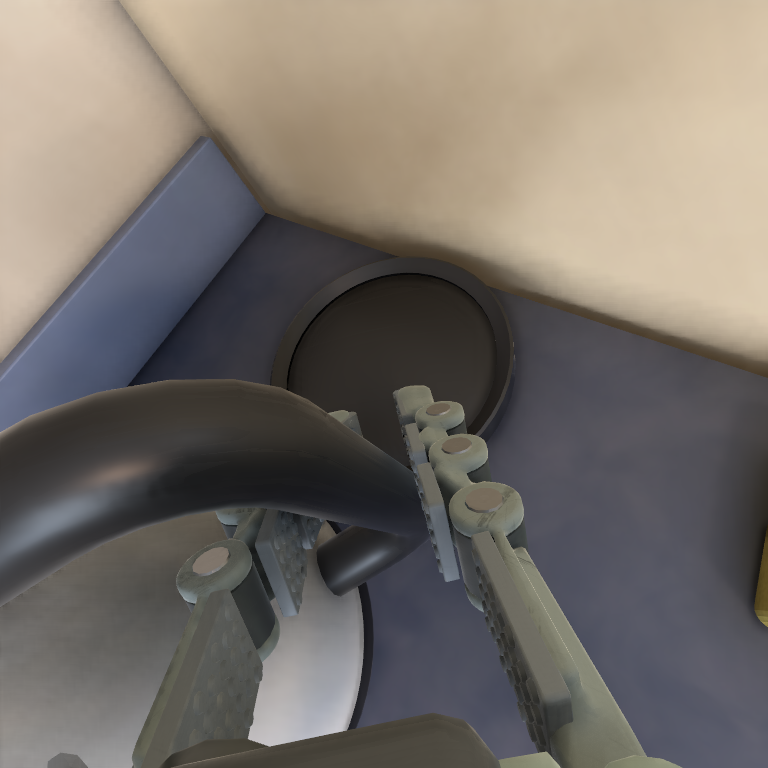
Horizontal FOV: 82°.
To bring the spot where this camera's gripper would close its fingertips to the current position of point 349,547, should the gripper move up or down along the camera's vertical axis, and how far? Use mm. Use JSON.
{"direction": "down", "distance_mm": 46}

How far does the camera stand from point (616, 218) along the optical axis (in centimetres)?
23.0

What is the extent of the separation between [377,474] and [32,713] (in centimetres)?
8.1

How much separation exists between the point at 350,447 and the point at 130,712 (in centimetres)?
8.0

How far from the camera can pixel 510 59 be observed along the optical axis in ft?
0.625

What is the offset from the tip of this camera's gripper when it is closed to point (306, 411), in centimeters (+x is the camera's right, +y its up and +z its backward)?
(-0.8, 1.7, 6.2)

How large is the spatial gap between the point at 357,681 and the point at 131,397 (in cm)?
18.0

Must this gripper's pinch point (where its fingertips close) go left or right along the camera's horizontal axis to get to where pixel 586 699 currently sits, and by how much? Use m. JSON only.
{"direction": "right", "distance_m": 0.033}

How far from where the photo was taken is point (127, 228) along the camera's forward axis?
0.368m

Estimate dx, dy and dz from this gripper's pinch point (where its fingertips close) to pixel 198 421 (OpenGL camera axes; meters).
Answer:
(-0.022, 0.016, 0.078)

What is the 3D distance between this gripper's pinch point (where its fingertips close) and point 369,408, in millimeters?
161

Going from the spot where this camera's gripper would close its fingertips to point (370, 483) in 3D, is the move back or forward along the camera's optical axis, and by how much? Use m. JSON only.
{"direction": "back", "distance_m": 0.041}

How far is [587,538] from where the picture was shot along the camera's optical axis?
0.814 feet

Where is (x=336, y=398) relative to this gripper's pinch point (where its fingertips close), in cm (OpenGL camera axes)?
(-2.8, 1.2, -17.3)

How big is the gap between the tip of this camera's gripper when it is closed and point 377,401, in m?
0.161

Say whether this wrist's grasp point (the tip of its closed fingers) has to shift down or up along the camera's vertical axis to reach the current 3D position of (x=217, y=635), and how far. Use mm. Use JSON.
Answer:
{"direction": "down", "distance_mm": 22}

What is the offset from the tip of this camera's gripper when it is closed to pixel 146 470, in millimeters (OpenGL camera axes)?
(-28, 9, 83)

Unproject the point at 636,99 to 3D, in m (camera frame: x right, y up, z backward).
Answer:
(0.100, 0.113, -0.176)

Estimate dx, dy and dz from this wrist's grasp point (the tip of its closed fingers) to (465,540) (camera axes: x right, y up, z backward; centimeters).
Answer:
(2.3, -0.9, 6.0)

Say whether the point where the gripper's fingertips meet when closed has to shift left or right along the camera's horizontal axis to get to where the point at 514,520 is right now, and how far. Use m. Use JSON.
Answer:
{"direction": "right", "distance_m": 0.032}
